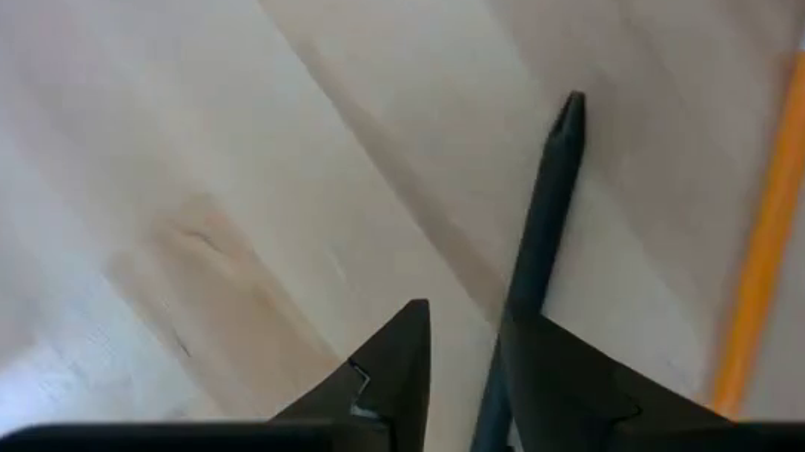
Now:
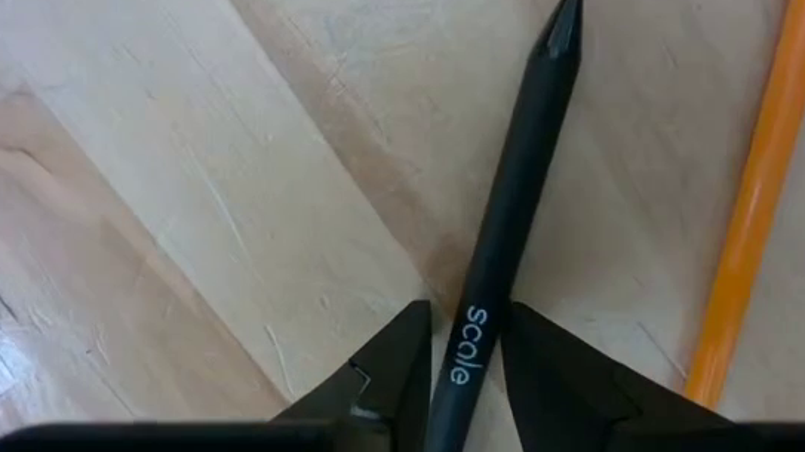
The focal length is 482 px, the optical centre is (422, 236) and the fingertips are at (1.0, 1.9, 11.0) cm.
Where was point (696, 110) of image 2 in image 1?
[707, 194]
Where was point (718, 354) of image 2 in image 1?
[733, 380]
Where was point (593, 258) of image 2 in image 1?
[623, 306]
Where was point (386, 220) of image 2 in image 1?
[462, 281]
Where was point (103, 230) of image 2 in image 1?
[255, 292]
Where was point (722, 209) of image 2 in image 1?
[733, 272]
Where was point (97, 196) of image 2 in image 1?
[250, 267]
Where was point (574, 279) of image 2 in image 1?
[607, 322]
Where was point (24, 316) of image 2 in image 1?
[195, 354]
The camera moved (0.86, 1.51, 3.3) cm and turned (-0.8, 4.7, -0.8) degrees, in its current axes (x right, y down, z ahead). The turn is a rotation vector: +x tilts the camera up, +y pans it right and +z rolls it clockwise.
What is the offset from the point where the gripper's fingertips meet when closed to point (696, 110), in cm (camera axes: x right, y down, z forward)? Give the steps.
In image 1: (707, 194)
Lens distortion: small
With the camera's turn undone = (707, 194) rotated by (0.8, -4.7, 0.8) degrees = (657, 193)
Parallax in y = 193 - 110 = 83 px
Pixels from centre = 193 - 236 = -43 px
Depth = (focal length * move down - pixels from centre * move ahead) / parallax = (482 * 1.51 - (-43) * 3.3) / 83 = (727.82 - (-141.9)) / 83 = 869.72 / 83 = 10.5 cm
Right of the camera = (x - centre x) * depth / focal length = (696 - 422) * 10.5 / 482 = 6.0 cm
Down from the camera = (y - centre y) * depth / focal length = (110 - 236) * 10.5 / 482 = -2.7 cm
Offset = (right, down, depth) - fingertips = (6.0, -2.7, 10.5) - (1.0, 1.9, 11.0) = (5.0, -4.6, -0.5) cm
Between the fingers? no
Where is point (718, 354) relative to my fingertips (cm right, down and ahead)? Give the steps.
In image 1: (733, 380)
Lens distortion: small
With the camera's turn undone = (733, 380) rotated by (0.8, -4.7, 0.8) degrees = (677, 370)
Parallax in x = 677 - 718 = -41 px
Pixels from centre = 677 - 422 = 255 px
Depth = (focal length * move right - pixels from centre * move ahead) / parallax = (482 * 0.86 - 255 * 3.3) / (-41) = (414.52 - 841.5) / (-41) = -426.98 / (-41) = 10.4 cm
Right of the camera = (x - centre x) * depth / focal length = (718 - 422) * 10.4 / 482 = 6.4 cm
Down from the camera = (y - centre y) * depth / focal length = (354 - 236) * 10.4 / 482 = 2.5 cm
Offset = (right, down, depth) - fingertips = (6.4, 2.5, 10.4) - (1.0, 1.9, 11.0) = (5.4, 0.6, -0.6) cm
Between the fingers? no
